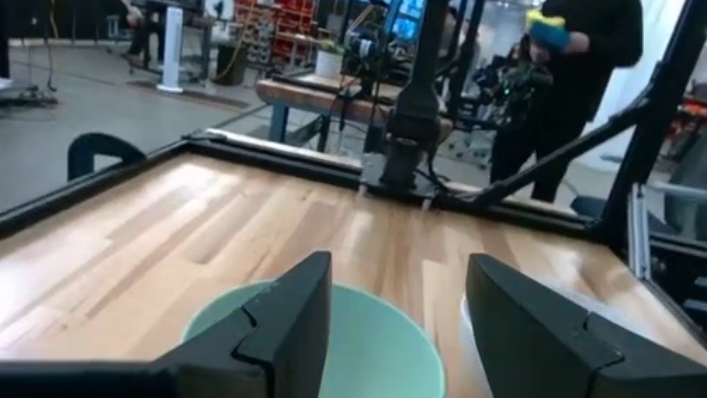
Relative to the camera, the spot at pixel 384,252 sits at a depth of 56.6 cm.
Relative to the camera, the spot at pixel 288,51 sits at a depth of 513.7 cm.
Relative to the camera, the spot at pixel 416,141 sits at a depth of 73.1 cm.
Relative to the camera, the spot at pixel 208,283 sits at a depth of 43.5 cm.
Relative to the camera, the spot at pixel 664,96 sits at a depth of 66.9 cm.
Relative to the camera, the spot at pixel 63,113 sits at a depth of 377.6 cm.
